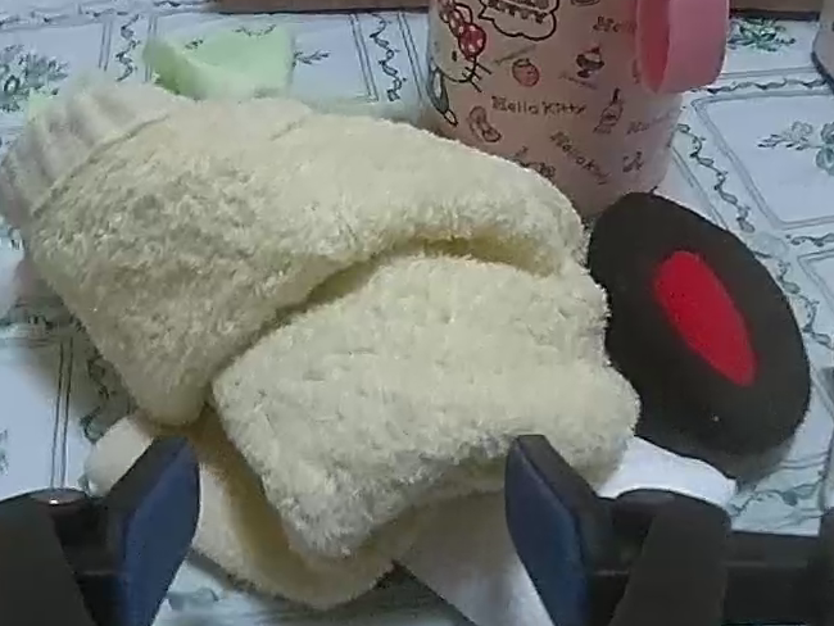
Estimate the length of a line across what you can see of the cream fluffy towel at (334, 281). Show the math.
Physical span ≈ 10.0 cm
Edge pixels: (131, 393), (532, 174)
Apparent span = sqrt((532 - 131)^2 + (393 - 174)^2) = 457 px
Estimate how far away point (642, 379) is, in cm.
22.3
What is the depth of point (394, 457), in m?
0.16
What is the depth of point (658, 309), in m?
0.23
